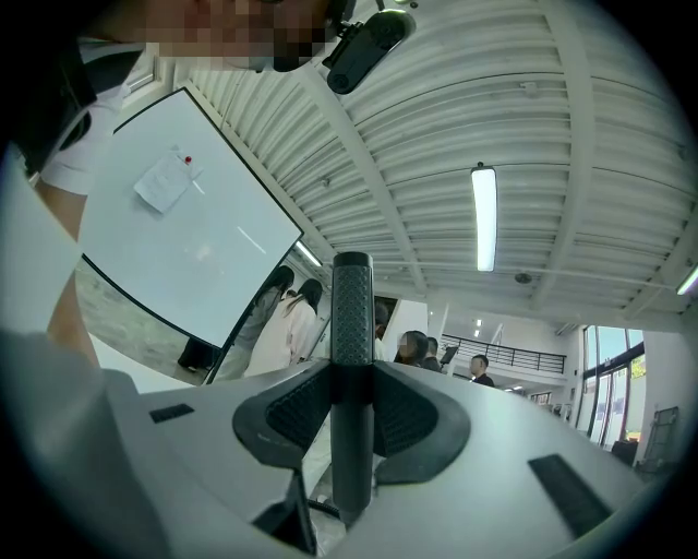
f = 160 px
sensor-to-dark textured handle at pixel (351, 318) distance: 97 millimetres.
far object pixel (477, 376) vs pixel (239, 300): Pixel (477, 376).
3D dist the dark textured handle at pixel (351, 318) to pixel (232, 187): 984 millimetres.
